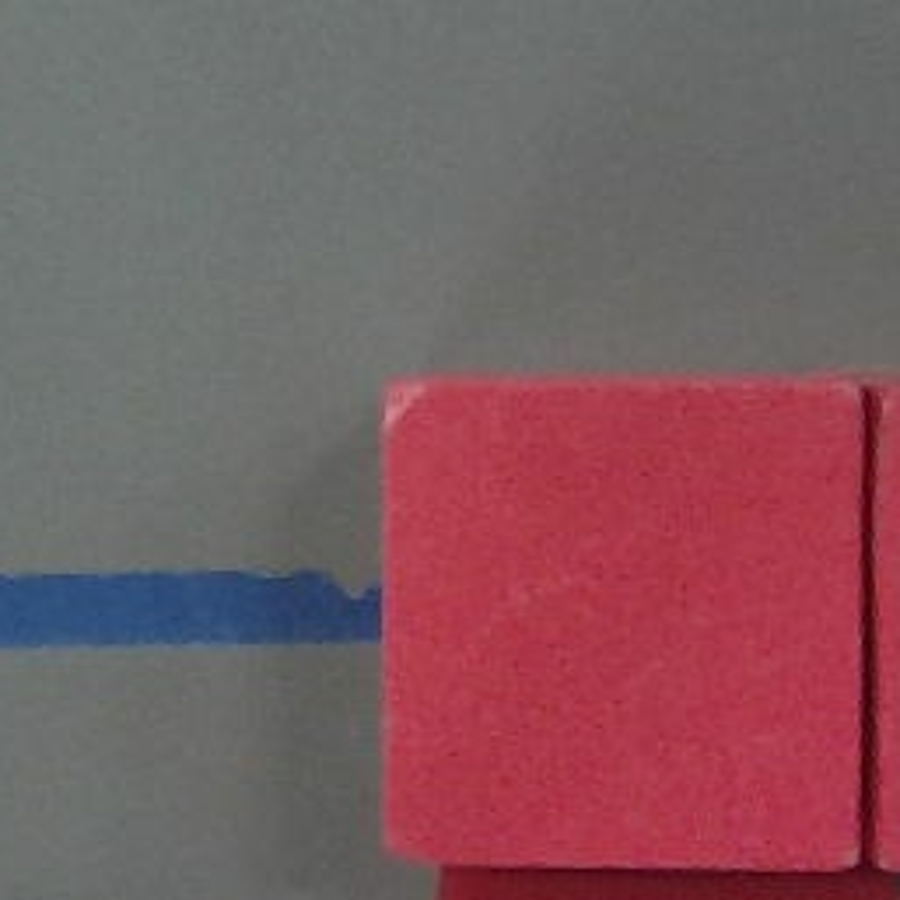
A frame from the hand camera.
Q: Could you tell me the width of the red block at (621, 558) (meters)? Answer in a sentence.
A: The red block at (621, 558) measures 0.049 meters across.
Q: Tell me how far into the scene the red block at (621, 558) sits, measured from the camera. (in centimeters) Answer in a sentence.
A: The red block at (621, 558) is at a depth of 16.8 centimeters.
